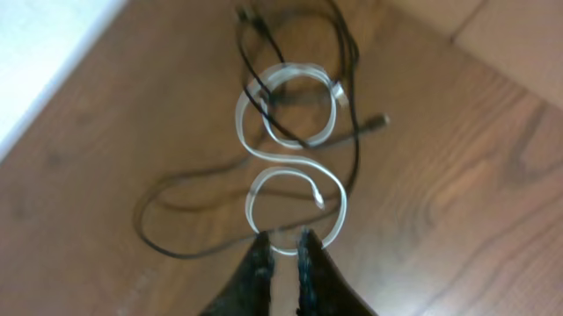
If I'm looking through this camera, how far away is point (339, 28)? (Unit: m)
0.378 m
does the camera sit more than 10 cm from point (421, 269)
Yes
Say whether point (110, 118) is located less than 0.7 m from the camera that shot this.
Yes
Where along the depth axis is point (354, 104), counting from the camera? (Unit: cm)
36.2 cm
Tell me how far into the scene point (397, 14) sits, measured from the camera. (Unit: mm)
367 mm
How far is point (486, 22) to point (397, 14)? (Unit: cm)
10.1 cm
